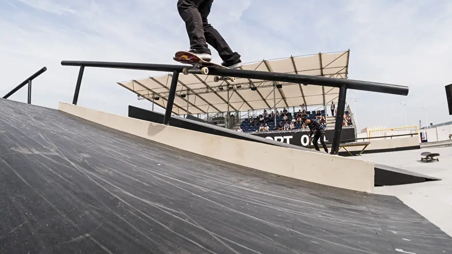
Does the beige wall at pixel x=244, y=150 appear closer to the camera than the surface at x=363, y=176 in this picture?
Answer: no
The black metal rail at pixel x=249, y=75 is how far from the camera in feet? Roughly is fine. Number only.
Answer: 11
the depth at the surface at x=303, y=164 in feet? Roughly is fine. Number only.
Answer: 10
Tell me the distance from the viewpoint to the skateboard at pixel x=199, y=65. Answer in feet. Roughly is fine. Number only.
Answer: 12
